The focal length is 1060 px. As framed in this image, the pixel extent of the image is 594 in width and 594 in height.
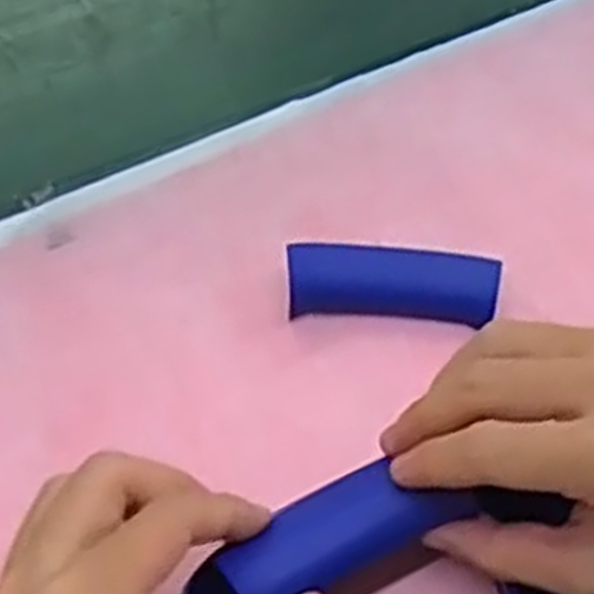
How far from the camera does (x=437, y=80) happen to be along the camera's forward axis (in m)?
0.482

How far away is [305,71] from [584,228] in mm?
151

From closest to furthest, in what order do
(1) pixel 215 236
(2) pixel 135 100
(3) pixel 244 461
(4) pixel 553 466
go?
(4) pixel 553 466 → (3) pixel 244 461 → (1) pixel 215 236 → (2) pixel 135 100

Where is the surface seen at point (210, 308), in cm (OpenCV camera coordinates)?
(-3.4, 0.4, 43.3)

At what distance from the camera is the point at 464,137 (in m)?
0.471

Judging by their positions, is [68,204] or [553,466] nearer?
[553,466]

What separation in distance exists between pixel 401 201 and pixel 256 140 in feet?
0.226

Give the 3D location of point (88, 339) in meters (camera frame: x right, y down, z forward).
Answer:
(-0.081, 0.016, 0.429)

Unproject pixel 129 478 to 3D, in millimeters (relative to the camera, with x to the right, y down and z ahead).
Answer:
(-51, 55, 341)

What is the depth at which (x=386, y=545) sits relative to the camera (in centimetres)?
35.7

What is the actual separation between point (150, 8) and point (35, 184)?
11.1 cm

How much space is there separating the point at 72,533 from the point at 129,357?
11.4cm

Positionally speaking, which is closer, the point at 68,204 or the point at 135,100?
the point at 68,204

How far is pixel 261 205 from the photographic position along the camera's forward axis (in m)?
0.452

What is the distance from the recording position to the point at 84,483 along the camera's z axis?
1.091 ft

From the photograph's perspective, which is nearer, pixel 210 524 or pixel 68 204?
pixel 210 524

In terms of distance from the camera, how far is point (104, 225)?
1.458 feet

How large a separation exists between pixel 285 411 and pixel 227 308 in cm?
5.0

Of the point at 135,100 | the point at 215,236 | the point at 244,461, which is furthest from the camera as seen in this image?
the point at 135,100

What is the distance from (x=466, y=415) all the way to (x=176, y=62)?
24.9 centimetres

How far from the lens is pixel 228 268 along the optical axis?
44.0 centimetres

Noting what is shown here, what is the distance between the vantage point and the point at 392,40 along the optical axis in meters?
0.503

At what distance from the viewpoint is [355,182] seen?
46.1 cm
